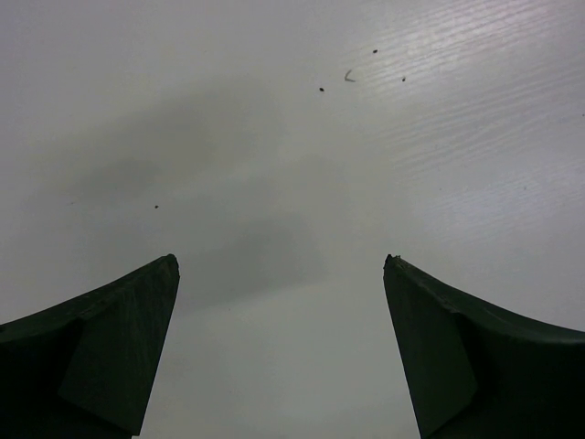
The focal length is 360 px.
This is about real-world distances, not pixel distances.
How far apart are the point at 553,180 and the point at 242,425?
12.96 inches

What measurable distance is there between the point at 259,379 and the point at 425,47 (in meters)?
0.287

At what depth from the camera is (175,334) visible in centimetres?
30.1

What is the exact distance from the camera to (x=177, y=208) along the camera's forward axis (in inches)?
10.34

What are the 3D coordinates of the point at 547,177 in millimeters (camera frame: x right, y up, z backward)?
(174, 29, -246)

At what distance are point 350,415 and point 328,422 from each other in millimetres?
21

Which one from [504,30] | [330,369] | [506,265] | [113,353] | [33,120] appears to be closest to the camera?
[113,353]

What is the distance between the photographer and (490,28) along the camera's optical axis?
217mm

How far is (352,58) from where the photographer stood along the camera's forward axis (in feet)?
0.738

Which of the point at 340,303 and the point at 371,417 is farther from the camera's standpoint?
the point at 371,417

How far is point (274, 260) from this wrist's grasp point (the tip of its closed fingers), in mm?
126

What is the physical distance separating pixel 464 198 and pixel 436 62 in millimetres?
94

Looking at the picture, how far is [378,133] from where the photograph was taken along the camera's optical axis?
240mm

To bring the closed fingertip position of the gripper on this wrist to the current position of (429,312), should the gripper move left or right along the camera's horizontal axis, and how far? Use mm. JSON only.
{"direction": "right", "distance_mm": 44}

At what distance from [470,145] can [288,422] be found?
28.2 cm

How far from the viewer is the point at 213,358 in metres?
0.308

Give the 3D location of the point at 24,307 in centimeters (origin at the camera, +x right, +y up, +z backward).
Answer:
(-22.8, -7.4, -29.7)

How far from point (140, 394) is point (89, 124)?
201mm

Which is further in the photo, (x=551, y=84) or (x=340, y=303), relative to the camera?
(x=340, y=303)

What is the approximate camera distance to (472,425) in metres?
0.079

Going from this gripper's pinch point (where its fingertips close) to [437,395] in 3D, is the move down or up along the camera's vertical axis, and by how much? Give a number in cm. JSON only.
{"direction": "down", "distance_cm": 2.8}

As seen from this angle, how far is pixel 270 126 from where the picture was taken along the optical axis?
0.241 m

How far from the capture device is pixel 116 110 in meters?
0.240

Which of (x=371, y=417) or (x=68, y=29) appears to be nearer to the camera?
(x=68, y=29)

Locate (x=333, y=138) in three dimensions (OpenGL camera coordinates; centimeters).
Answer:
(2.5, 5.5, -24.2)

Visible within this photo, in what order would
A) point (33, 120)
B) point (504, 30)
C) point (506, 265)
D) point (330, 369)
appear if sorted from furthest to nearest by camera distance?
point (330, 369)
point (506, 265)
point (33, 120)
point (504, 30)

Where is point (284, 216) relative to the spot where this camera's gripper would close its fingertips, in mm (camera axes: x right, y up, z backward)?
(-2, 21, -112)
